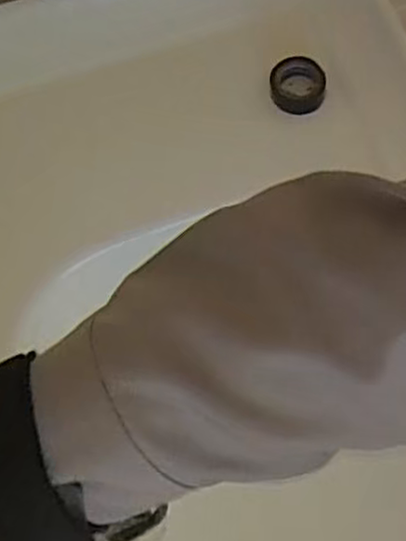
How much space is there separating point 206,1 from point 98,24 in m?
0.091

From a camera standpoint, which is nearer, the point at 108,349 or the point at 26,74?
the point at 108,349

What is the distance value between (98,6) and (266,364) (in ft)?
1.343

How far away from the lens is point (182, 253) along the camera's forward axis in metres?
0.263

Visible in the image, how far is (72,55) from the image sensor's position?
0.560 m

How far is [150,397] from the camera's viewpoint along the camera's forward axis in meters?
0.239

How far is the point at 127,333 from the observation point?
0.248 metres

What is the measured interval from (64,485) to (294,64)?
37.9 cm

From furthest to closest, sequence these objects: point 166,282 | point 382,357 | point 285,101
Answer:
point 285,101 → point 166,282 → point 382,357

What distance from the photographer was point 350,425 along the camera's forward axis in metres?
0.243

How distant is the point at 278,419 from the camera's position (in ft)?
0.797

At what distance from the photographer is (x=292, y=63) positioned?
52.2cm

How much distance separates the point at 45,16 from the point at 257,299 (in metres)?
0.395

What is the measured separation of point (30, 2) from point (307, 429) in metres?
0.429

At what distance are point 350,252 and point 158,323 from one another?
0.235 ft

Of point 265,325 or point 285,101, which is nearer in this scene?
point 265,325

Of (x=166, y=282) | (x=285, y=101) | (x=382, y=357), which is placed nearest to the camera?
(x=382, y=357)

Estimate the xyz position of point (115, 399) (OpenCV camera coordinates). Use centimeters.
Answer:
(-2.8, 4.1, 23.9)

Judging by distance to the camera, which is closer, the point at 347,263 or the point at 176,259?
the point at 347,263

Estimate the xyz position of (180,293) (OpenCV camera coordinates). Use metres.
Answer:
(-0.007, 0.008, 0.251)

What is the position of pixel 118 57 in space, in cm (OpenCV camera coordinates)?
(-7.2, -18.0, 56.7)

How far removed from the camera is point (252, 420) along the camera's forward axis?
24.3 cm

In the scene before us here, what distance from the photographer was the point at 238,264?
25.0 cm
